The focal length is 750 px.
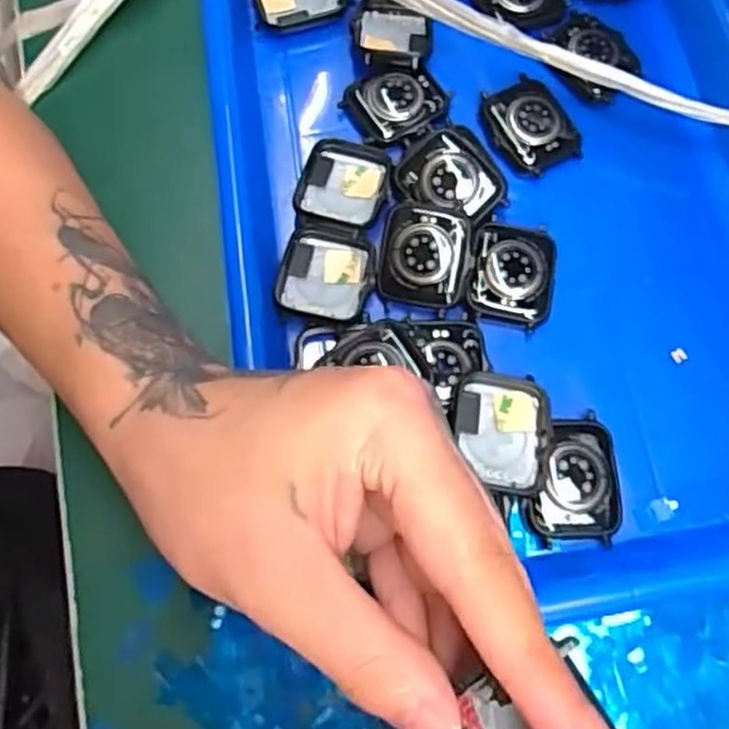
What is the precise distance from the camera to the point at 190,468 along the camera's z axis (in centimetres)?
20.2

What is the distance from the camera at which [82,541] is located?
302 millimetres

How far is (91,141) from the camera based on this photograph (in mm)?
356

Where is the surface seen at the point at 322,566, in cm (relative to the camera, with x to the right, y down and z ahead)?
(-1.0, 4.6, 19.6)

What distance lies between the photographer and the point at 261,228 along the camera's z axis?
0.331 meters

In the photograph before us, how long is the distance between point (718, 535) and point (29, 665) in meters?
0.308

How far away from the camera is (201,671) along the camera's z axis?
0.295 meters

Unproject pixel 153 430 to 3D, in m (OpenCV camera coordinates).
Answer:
(-0.056, 0.015, 0.211)

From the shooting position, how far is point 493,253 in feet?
1.036

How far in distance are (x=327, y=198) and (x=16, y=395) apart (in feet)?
2.236

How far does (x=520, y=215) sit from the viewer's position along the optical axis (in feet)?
1.091

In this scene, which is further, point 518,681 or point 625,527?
point 625,527

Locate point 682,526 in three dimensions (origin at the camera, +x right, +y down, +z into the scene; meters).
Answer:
(0.123, 0.059, 0.306)

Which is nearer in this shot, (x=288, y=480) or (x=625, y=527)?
(x=288, y=480)

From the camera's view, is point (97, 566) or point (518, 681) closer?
point (518, 681)

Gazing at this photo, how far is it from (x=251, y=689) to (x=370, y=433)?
0.148m

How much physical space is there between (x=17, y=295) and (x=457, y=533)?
16.3cm

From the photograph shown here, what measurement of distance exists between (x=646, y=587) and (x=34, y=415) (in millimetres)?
775

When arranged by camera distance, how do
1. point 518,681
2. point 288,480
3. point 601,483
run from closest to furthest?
point 518,681
point 288,480
point 601,483

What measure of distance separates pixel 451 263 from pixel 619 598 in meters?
0.135

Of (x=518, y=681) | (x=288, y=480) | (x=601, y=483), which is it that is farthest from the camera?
(x=601, y=483)

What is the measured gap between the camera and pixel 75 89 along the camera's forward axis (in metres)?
0.345

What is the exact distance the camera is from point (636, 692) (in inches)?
11.63
